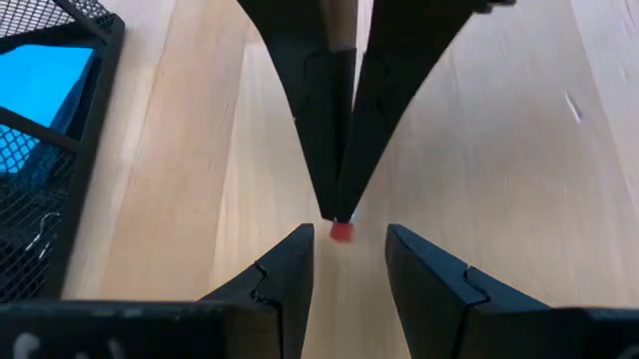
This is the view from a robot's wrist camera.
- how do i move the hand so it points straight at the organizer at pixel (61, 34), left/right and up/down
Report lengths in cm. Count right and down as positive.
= (-15.1, -7.2)
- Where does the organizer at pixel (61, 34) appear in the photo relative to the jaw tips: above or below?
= above
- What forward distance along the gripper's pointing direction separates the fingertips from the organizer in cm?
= 9.2
